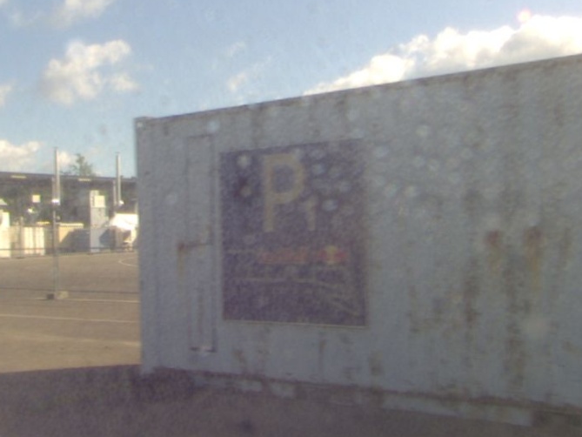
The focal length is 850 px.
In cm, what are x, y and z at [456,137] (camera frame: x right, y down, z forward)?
(123, -59, 679)

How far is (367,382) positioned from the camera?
7.14 metres

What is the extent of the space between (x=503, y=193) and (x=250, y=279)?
233 cm

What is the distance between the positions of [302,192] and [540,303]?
212cm

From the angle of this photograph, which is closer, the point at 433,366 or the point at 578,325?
the point at 578,325

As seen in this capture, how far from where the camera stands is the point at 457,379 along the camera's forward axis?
22.2ft

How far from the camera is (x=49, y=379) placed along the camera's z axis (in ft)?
28.4

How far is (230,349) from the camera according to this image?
311 inches

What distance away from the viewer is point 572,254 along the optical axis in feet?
20.8

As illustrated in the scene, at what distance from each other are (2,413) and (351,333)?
3.06 m

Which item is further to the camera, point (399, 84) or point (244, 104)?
point (244, 104)

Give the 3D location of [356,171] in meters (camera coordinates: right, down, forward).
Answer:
(0.51, -0.37, 7.16)

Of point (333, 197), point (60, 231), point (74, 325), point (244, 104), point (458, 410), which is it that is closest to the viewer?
point (458, 410)

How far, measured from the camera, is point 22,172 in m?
71.0

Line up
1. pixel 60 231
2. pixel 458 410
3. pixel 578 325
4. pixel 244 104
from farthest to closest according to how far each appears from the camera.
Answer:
pixel 60 231 > pixel 244 104 > pixel 458 410 > pixel 578 325

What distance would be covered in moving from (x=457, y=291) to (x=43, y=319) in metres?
10.2

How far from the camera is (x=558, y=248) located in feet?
20.8

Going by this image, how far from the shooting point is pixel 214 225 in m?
8.01

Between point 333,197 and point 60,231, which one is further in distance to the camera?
point 60,231

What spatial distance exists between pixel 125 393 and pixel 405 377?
267cm

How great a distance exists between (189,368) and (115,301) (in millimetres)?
10436

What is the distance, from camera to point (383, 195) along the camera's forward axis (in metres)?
7.10

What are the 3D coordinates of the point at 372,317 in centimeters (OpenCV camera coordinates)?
(65, 78, 710)
